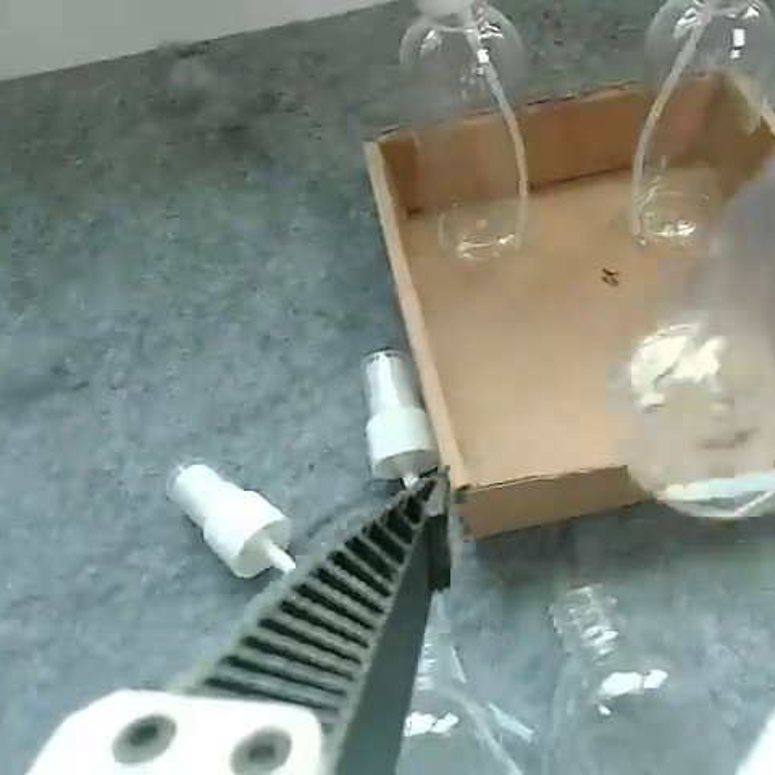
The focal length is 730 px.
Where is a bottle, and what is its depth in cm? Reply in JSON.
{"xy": [464, 60], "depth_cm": 22.6}
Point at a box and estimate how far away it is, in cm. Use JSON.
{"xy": [517, 338], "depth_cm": 27.5}
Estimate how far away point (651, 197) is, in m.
0.308
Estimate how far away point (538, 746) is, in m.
0.205
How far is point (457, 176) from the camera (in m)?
0.277
